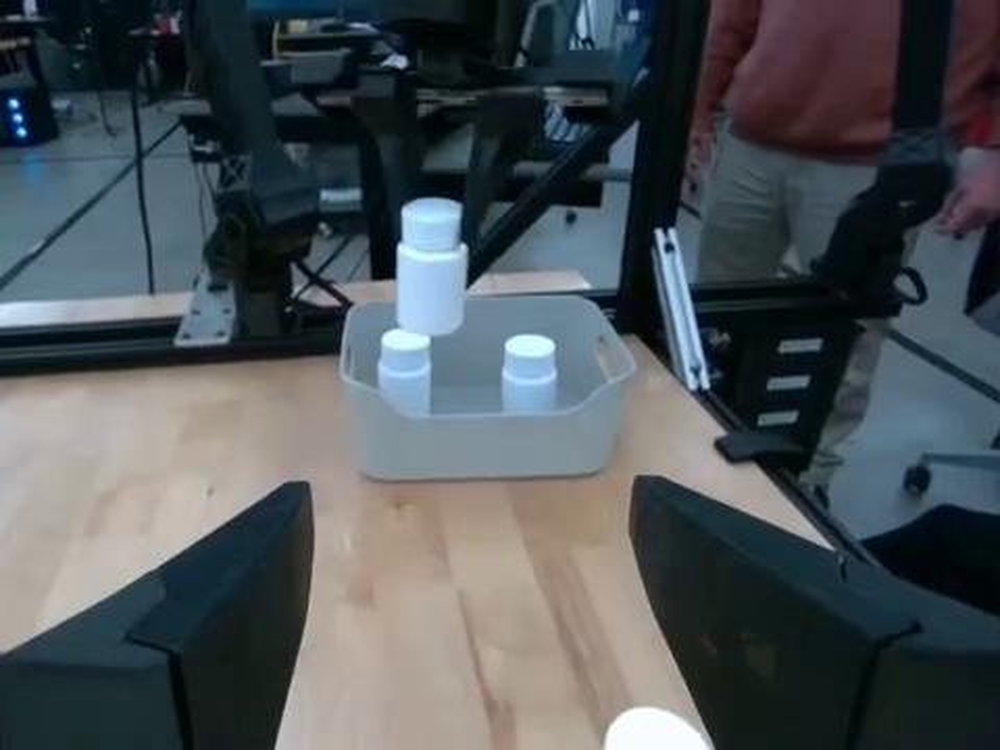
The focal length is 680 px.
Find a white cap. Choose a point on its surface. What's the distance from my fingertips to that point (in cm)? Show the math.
Where the fingertips would meet: pixel (468, 500), depth ≈ 11.0 cm
White cap: pixel (430, 215), depth ≈ 36.1 cm
Forward = object depth - fingertip depth = 36.1 - 11.0 = 25.1 cm
Right of the fingertips ≈ 0.3 cm
Down from the fingertips ≈ -10.8 cm
Straight-line distance = √(forward² + right² + down²) = √(25.1² + 0.3² + (-10.8)²) = 27.3 cm
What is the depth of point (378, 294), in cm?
74.3
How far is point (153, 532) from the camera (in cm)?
42.9
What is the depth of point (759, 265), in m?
1.356
